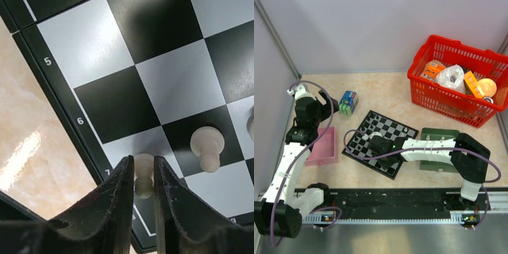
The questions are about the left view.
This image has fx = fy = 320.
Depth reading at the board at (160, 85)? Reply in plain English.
The z-distance from the camera to the board at (160, 85) is 140 mm.

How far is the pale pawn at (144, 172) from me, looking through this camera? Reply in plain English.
Along the camera's viewing axis, the pale pawn at (144, 172) is 148 mm out.

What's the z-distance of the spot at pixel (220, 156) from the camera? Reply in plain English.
The spot at pixel (220, 156) sits 152 mm from the camera.

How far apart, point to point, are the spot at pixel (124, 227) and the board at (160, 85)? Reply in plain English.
The direct distance between the spot at pixel (124, 227) and the board at (160, 85) works out to 69 mm.

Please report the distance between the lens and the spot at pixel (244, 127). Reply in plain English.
The spot at pixel (244, 127) appears at a camera distance of 143 mm.

